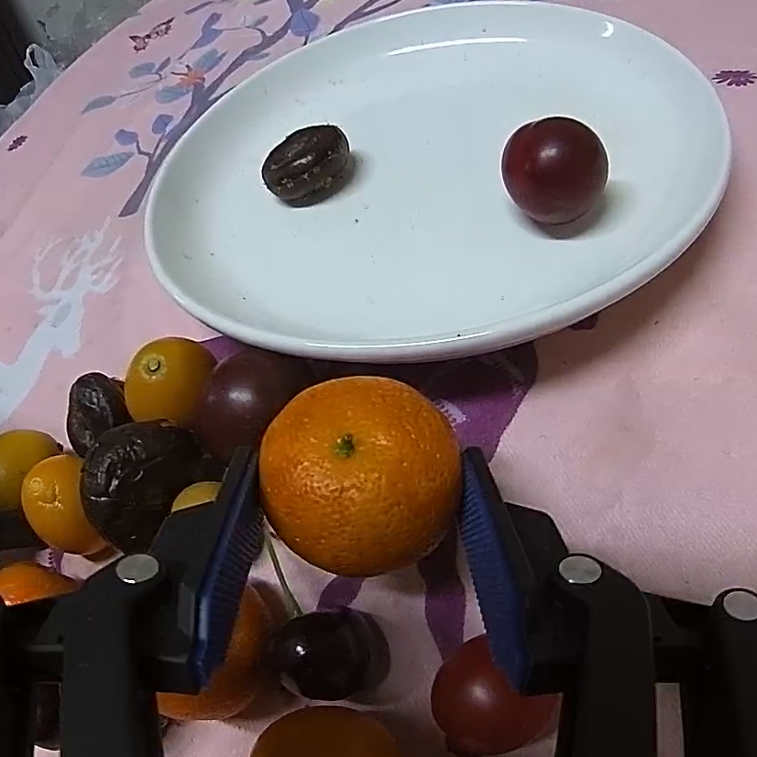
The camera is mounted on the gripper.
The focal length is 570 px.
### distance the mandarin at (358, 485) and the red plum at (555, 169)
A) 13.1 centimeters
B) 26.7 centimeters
A

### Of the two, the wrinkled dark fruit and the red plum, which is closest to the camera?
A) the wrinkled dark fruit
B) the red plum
B

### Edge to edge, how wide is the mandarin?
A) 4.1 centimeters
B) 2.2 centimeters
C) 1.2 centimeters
A

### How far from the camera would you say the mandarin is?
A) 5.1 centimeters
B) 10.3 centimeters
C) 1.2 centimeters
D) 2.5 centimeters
B

